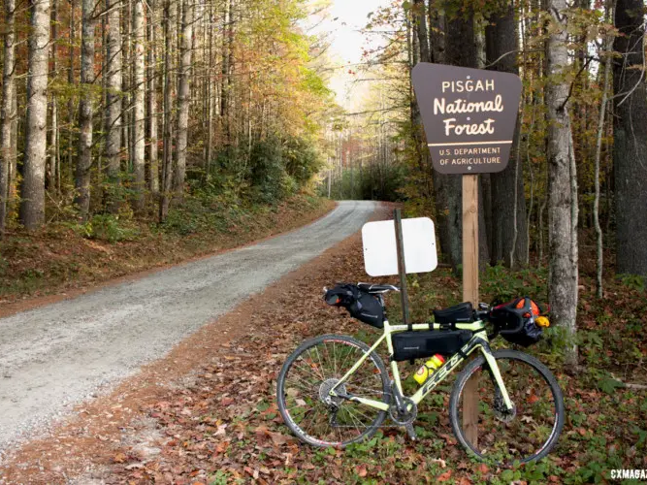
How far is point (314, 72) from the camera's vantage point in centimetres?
3310

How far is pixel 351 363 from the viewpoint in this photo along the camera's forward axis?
171 inches

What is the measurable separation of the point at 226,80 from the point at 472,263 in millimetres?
24834

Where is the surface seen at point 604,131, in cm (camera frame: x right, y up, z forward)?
(1037, 409, 1912)

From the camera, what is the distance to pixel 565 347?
603 centimetres

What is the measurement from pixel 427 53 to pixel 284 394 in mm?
9696

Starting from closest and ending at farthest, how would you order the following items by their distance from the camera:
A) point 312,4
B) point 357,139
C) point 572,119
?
point 572,119 < point 312,4 < point 357,139

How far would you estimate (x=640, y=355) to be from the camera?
254 inches

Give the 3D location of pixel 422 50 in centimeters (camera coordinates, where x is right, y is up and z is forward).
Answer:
(231, 448, 1215)

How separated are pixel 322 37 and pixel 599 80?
2469 cm

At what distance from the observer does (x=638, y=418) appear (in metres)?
4.83

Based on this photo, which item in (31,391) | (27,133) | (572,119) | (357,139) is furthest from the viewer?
(357,139)

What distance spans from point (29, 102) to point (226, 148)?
1383 centimetres

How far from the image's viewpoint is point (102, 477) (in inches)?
159

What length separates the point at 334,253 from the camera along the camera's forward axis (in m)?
16.8

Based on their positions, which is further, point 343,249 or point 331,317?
point 343,249

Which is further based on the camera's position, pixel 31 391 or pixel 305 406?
pixel 31 391

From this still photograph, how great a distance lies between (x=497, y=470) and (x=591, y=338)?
3473 mm

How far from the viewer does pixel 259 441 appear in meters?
4.55

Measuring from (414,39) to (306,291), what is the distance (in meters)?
10.2

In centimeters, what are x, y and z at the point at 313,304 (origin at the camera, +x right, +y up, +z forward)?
(-19, -120, 1016)

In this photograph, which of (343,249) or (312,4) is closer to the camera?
(343,249)

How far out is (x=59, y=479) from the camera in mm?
3988
